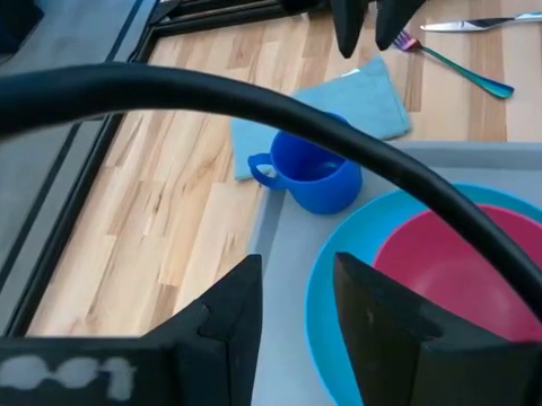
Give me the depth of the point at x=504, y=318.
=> Somewhere near 30.7 cm.
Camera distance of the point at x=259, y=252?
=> The camera is 42.5 cm from the point at x=259, y=252.
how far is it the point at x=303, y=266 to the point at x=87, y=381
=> They're about 38.2 cm apart.
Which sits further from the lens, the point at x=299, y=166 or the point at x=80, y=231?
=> The point at x=80, y=231 is more distant.
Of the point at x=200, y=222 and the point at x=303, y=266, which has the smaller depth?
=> The point at x=303, y=266 is nearer the lens.
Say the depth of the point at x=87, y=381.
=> 3.5 cm.
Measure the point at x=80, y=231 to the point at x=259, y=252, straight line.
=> Just about 30.9 cm.
